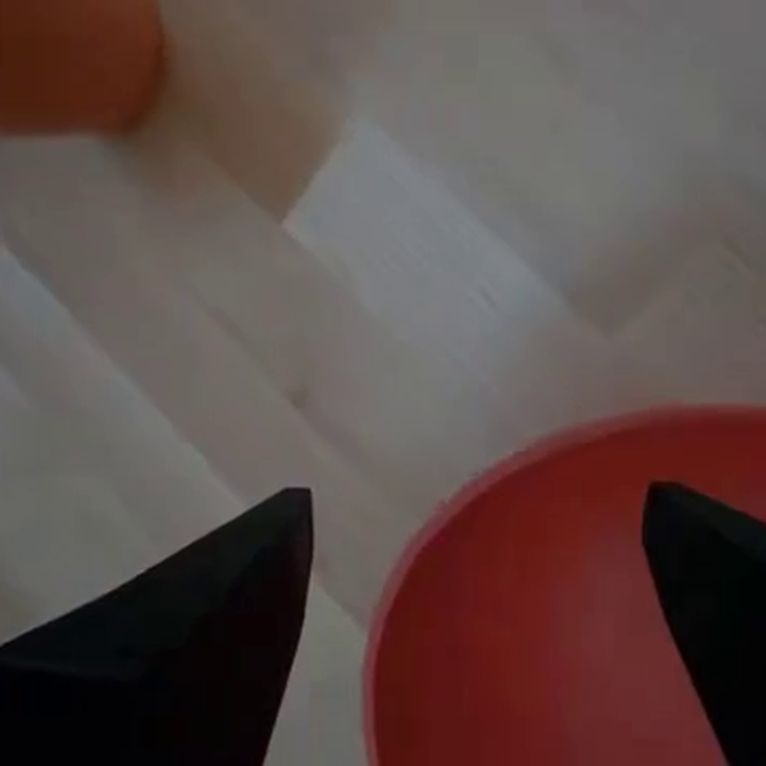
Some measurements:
Cam-frame TCP up/down to face the orange bowl at pixel (522, 669) - Down
the orange bowl at pixel (522, 669) forward offset from the jaw tips along the gripper's axis - 5.9cm
lateral gap from the jaws to the orange bowl at pixel (522, 669) - Right: 2.0cm
